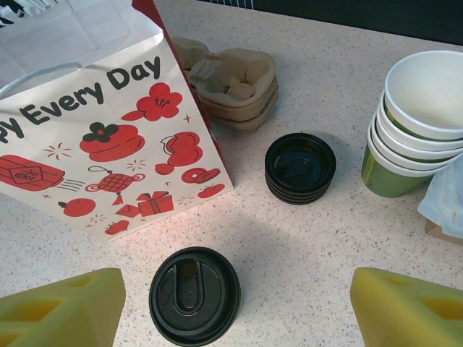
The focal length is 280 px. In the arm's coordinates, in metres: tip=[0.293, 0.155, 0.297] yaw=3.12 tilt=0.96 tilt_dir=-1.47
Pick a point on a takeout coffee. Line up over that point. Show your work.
Takeout coffee: pixel (194, 295)
Going straight down, the gripper lands at: (279, 315)
Gap right in the picture ≈ -0.070 m
Gap up in the picture ≈ 0.014 m
Picture right, in the arm's axes = (cos(yaw), sin(yaw)) = (cos(3.12), sin(3.12)) = (-1.000, 0.022)
Picture up, in the arm's axes = (-sin(yaw), cos(yaw)) = (-0.022, -1.000)
Move = gap right × picture right + gap up × picture up = -0.070 × (-1.000, 0.022) + 0.014 × (-0.022, -1.000) = (0.070, -0.016) m
New position = tip + move = (0.293, 0.155) + (0.070, -0.016) = (0.363, 0.139) m
Distance to move = √(0.070² + (-0.016)²) = 0.072 m
Lined up before moving (within 0.02 m)? 0.072 ≥ 0.02, so no
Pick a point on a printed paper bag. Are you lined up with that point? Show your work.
Printed paper bag: pixel (109, 123)
Going straight down, the gripper lands at: (279, 315)
Gap right in the picture ≈ -0.125 m
Gap up in the picture ≈ 0.147 m
Picture right, in the arm's axes = (cos(yaw), sin(yaw)) = (cos(3.12), sin(3.12)) = (-1.000, 0.022)
Picture up, in the arm's axes = (-sin(yaw), cos(yaw)) = (-0.022, -1.000)
Move = gap right × picture right + gap up × picture up = -0.125 × (-1.000, 0.022) + 0.147 × (-0.022, -1.000) = (0.122, -0.150) m
New position = tip + move = (0.293, 0.155) + (0.122, -0.150) = (0.415, 0.005) m
Distance to move = √(0.122² + (-0.150)²) = 0.193 m
Lined up (within 0.02 m)? 0.193 ≥ 0.02, so no
